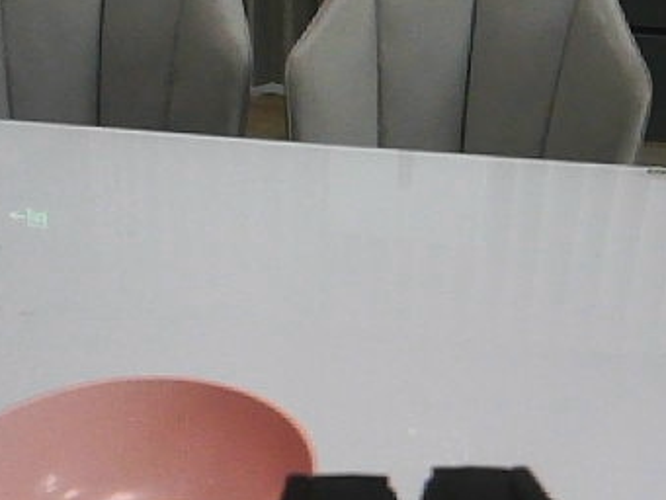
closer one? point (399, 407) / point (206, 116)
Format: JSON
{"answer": "point (399, 407)"}
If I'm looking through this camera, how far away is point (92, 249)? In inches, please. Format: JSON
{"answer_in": 26.7}
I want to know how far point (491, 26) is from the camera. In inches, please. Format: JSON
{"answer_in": 51.9}
